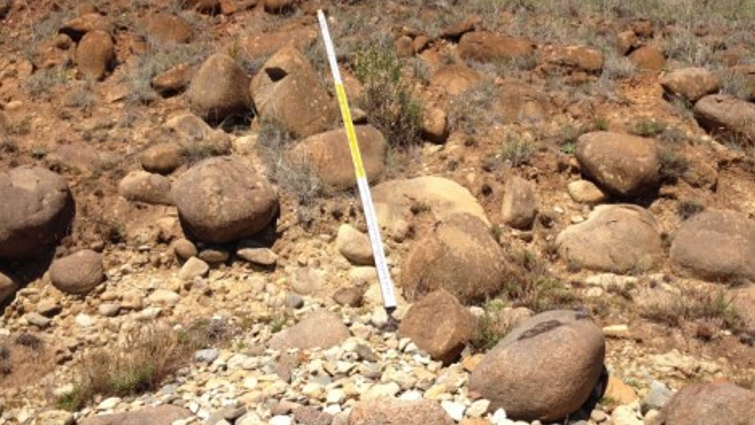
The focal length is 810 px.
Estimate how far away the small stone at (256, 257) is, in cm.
486.3
